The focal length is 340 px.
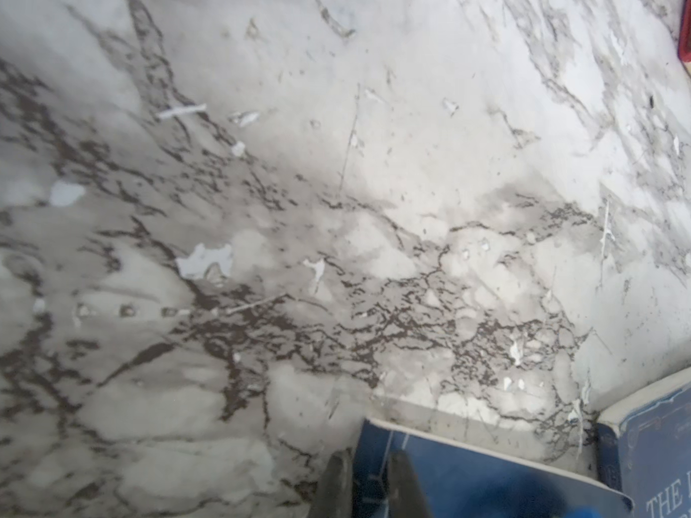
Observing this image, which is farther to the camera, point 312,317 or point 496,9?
point 496,9

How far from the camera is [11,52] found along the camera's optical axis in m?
0.07

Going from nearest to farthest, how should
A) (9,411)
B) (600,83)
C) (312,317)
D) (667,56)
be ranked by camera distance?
1. (9,411)
2. (312,317)
3. (600,83)
4. (667,56)

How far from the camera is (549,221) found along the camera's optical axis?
0.15 m

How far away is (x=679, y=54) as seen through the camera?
225mm

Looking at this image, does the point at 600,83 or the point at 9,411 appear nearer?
the point at 9,411

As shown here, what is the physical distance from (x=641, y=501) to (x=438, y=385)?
129 mm

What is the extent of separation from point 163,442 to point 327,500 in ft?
0.13

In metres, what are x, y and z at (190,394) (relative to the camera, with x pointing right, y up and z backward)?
(-0.037, -0.030, -0.081)

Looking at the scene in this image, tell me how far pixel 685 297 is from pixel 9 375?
1.053 feet

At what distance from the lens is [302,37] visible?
0.329 feet

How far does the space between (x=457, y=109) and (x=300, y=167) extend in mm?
68

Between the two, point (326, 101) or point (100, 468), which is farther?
point (326, 101)

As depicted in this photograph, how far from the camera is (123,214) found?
78 mm

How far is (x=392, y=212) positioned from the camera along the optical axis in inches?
4.36

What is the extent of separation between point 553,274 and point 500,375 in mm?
53

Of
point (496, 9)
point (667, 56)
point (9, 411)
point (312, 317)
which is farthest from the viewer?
point (667, 56)

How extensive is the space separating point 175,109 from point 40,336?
0.177 feet

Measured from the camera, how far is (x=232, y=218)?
0.09 m

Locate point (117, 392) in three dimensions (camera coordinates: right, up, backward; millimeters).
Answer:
(-49, -27, -75)

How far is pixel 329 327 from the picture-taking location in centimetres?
9.8

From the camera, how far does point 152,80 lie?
8.3cm

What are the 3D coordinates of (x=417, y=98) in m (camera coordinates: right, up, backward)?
(0.025, 0.052, -0.118)
